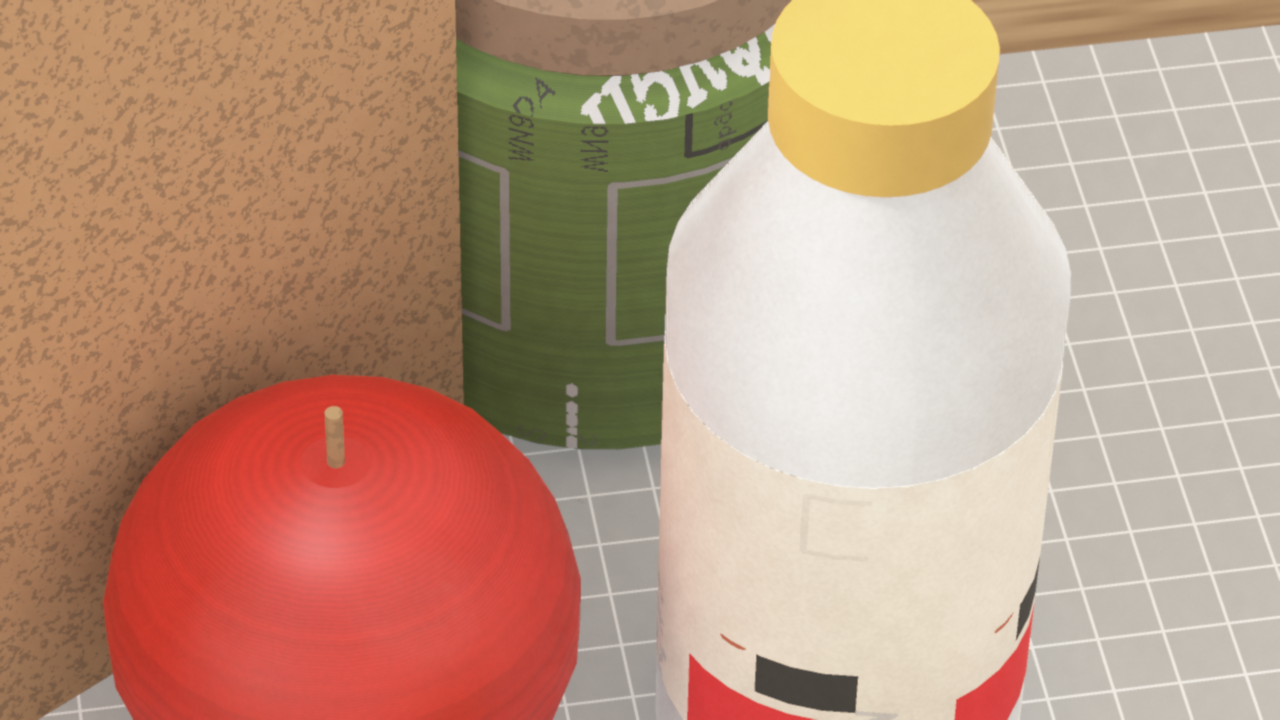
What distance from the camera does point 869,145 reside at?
1.899ft

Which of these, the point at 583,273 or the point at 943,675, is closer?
the point at 943,675

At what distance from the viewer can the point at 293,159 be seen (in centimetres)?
64.5

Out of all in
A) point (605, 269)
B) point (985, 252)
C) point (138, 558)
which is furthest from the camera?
point (605, 269)

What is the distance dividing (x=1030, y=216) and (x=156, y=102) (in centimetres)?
12.1

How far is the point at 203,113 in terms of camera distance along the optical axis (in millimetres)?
625

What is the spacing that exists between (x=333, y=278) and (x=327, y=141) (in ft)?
0.09

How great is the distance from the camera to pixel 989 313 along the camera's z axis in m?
0.60

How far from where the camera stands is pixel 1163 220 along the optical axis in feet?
2.50

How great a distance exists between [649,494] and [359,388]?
8.2cm

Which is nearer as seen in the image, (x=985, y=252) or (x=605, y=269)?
(x=985, y=252)

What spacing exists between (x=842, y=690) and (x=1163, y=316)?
13.3 cm

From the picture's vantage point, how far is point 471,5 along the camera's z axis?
2.156 feet

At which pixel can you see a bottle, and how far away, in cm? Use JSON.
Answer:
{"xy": [859, 388], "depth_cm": 59.6}

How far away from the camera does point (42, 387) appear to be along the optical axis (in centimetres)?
63.6

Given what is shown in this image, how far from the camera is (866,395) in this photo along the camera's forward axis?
59.6 centimetres

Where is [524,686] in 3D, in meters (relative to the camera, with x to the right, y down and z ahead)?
(-0.016, 0.047, 0.636)

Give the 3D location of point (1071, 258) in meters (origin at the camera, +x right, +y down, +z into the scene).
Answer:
(0.073, -0.017, 0.754)
